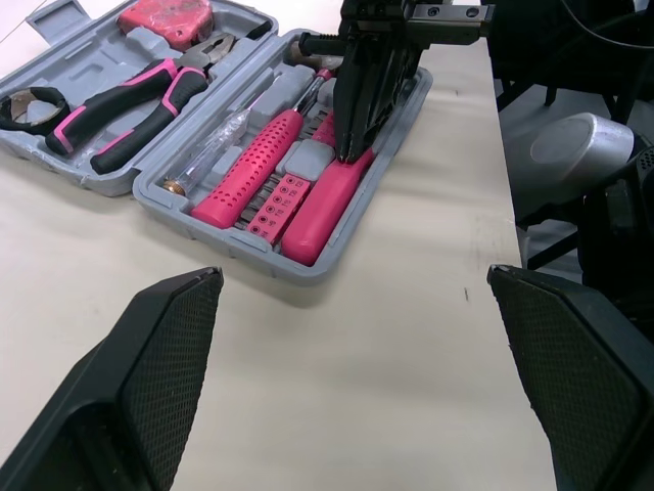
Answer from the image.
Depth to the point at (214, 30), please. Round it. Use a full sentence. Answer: Seen from the camera, the point at (214, 30) lies at a depth of 32 centimetres.
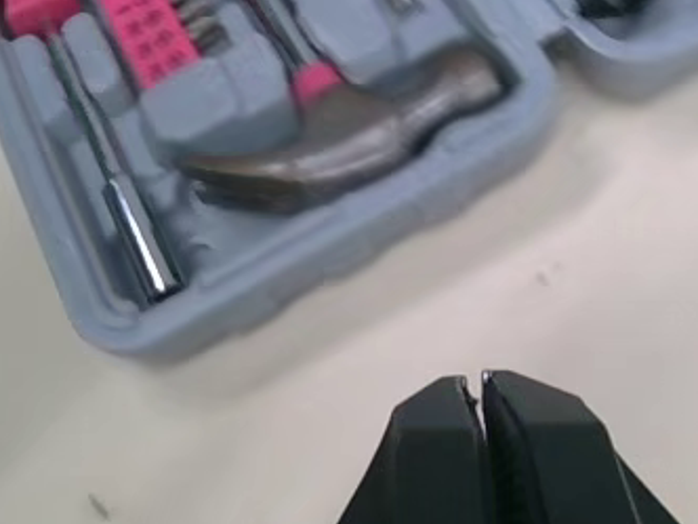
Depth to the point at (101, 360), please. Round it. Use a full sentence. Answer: Seen from the camera, the point at (101, 360) lies at a depth of 19 centimetres.
